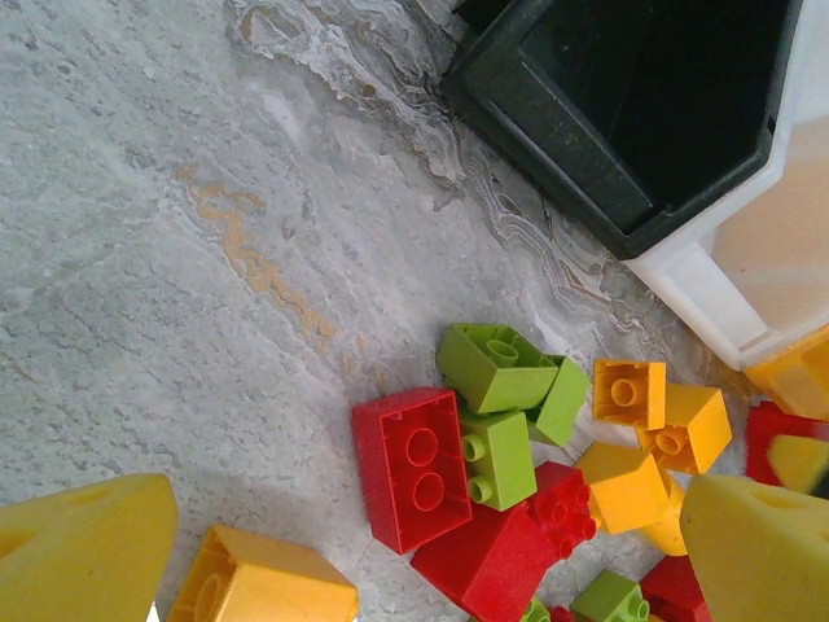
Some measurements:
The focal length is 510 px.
**Which would a vertical shutter slit moving right-to-left across the frame expose first, the orange-yellow brick at (266, 586) or the red brick at (415, 467)?
A) the red brick
B) the orange-yellow brick**
A)

**If the orange-yellow brick at (266, 586) rolls and bumps the red brick at (415, 467), does the red brick at (415, 467) get pushed left or right as the camera sees it?
A) left
B) right**
B)

